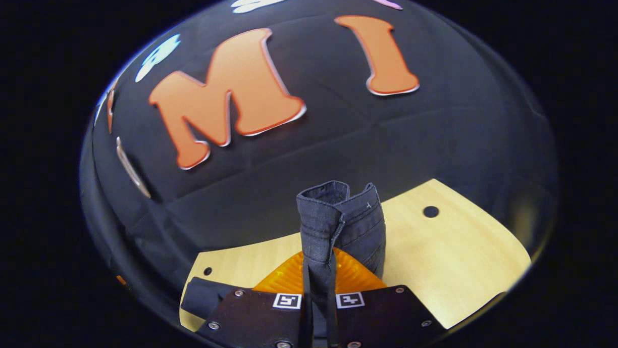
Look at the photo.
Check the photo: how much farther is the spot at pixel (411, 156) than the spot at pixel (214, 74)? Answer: Approximately 172 mm.
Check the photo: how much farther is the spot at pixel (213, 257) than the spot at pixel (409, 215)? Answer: Approximately 65 mm.
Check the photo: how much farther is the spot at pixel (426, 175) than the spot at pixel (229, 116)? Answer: Approximately 162 mm.
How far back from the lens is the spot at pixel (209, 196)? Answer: 370 mm or so.
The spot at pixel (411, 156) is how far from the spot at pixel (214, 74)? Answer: Looks like 584 mm.
